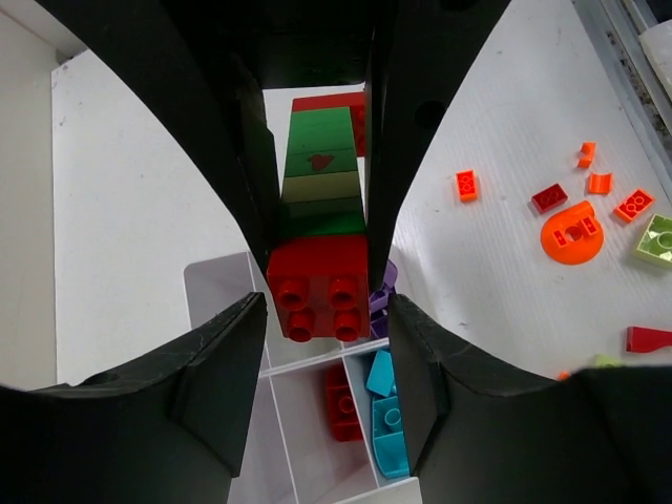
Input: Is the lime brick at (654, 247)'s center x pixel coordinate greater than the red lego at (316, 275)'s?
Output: yes
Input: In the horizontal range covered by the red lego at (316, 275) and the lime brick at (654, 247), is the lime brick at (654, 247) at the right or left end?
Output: right
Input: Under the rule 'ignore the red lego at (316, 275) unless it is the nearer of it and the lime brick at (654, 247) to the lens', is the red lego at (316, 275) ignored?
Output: no
